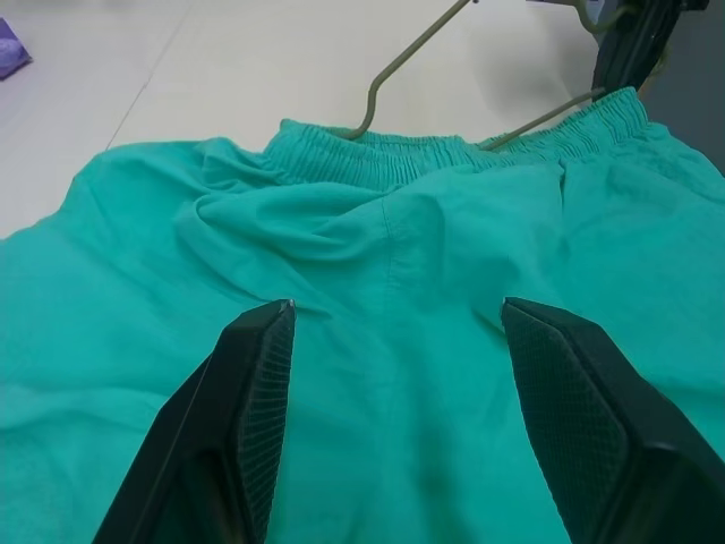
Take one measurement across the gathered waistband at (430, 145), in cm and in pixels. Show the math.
Real size ≈ 20.9 cm
Edge pixels: (268, 161), (646, 126)
Size in pixels = √((646 - 268)² + (161 - 126)²) = 380 px
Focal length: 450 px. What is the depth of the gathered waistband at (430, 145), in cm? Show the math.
Distance = focal length · real size / size in pixels = 450 · 20.9 / 380 = 24.8 cm
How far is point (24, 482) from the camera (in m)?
0.143
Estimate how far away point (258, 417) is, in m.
0.070
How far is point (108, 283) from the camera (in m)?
0.194
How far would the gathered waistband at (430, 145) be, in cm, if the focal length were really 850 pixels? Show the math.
Distance = focal length · real size / size in pixels = 850 · 20.9 / 380 = 46.8 cm
